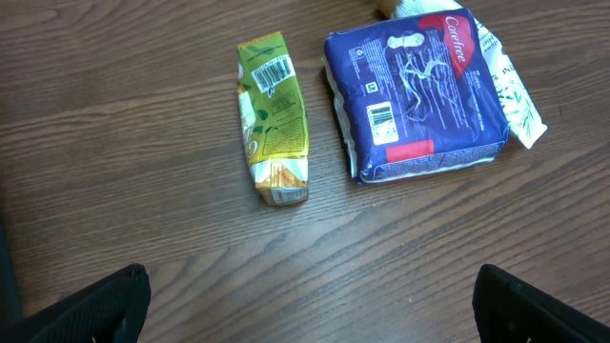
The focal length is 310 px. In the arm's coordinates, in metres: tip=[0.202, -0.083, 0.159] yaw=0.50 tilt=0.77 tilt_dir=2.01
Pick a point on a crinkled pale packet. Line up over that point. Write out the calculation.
Crinkled pale packet: at (528, 128)
Where the gripper would land: (291, 274)
Gap right in the picture ≈ 0.202 m
Gap up in the picture ≈ 0.124 m
Picture right, in the arm's axes = (cos(yaw), sin(yaw)) = (cos(0.50), sin(0.50)) = (0.878, 0.479)
Picture up, in the arm's axes = (-sin(yaw), cos(yaw)) = (-0.479, 0.878)
Move = gap right × picture right + gap up × picture up = 0.202 × (0.878, 0.479) + 0.124 × (-0.479, 0.878) = (0.118, 0.206) m
Target = tip + move = (0.202, -0.083) + (0.118, 0.206) = (0.320, 0.123) m
Length of the move = √(0.118² + 0.206²) = 0.237 m
Lined up to begin with (within 0.02 m)? 0.237 ≥ 0.02, so no
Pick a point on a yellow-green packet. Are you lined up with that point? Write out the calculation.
Yellow-green packet: at (272, 106)
Where the gripper would land: (291, 274)
Gap right in the picture ≈ -0.020 m
Gap up in the picture ≈ 0.130 m
Picture right, in the arm's axes = (cos(yaw), sin(yaw)) = (cos(0.50), sin(0.50)) = (0.878, 0.479)
Picture up, in the arm's axes = (-sin(yaw), cos(yaw)) = (-0.479, 0.878)
Move = gap right × picture right + gap up × picture up = -0.020 × (0.878, 0.479) + 0.130 × (-0.479, 0.878) = (-0.080, 0.105) m
Target = tip + move = (0.202, -0.083) + (-0.080, 0.105) = (0.122, 0.022) m
Length of the move = √((-0.080)² + 0.105²) = 0.132 m
Lined up (within 0.02 m)? 0.132 ≥ 0.02, so no
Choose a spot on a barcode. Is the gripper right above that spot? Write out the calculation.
Barcode: at (276, 70)
Where the gripper would land: (291, 274)
Gap right in the picture ≈ -0.017 m
Gap up in the picture ≈ 0.152 m
Picture right, in the arm's axes = (cos(yaw), sin(yaw)) = (cos(0.50), sin(0.50)) = (0.878, 0.479)
Picture up, in the arm's axes = (-sin(yaw), cos(yaw)) = (-0.479, 0.878)
Move = gap right × picture right + gap up × picture up = -0.017 × (0.878, 0.479) + 0.152 × (-0.479, 0.878) = (-0.088, 0.125) m
Target = tip + move = (0.202, -0.083) + (-0.088, 0.125) = (0.114, 0.042) m
Length of the move = √((-0.088)² + 0.125²) = 0.153 m
Lined up (within 0.02 m)? 0.153 ≥ 0.02, so no
